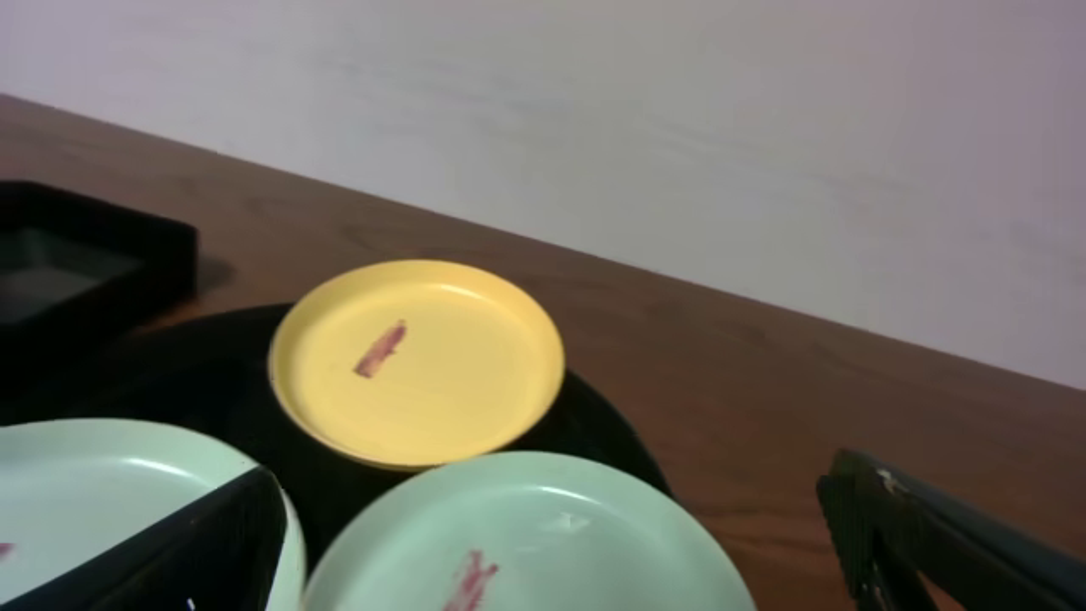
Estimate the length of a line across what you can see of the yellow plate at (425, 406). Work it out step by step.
Real span: about 17.8 cm
Edge pixels: (275, 390), (558, 334)
Span in the image = sqrt((558 - 275)^2 + (390 - 334)^2) = 288 px
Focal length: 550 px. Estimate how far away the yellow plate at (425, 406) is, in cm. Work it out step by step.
Depth = focal length * real span / span in the image = 550 * 17.8 / 288 = 34.0 cm
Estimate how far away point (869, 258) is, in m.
0.54
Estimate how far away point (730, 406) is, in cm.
40.1
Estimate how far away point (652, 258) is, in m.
0.60
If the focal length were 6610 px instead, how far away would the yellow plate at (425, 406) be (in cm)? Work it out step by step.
Depth = focal length * real span / span in the image = 6610 * 17.8 / 288 = 408.5 cm
